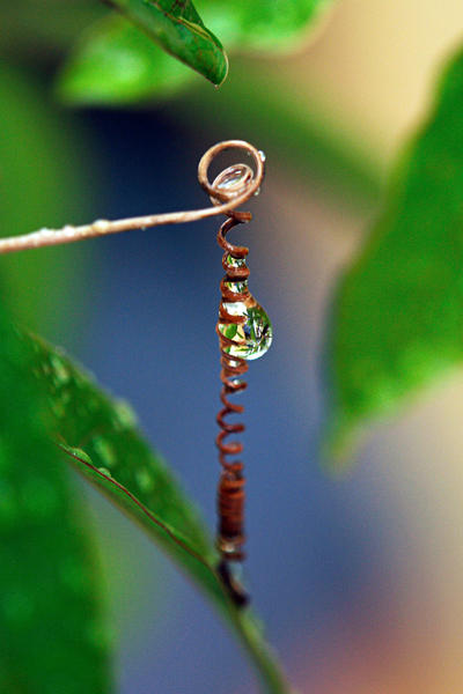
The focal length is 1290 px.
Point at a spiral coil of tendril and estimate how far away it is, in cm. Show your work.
Pixel: (233, 366)
Opposite edges: (233, 140), (236, 598)
Size in pixels = √((236 - 233)² + (598 - 140)²) = 458 px
Physical size ≈ 3.3 cm
Distance = focal length × physical size / size in pixels = 1290 × 3.3 / 458 = 9.3 cm
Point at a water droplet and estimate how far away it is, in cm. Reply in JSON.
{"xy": [248, 331], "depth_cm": 8.9}
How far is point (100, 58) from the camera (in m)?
0.13
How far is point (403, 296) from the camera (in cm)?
11.4
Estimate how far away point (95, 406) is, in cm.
8.9
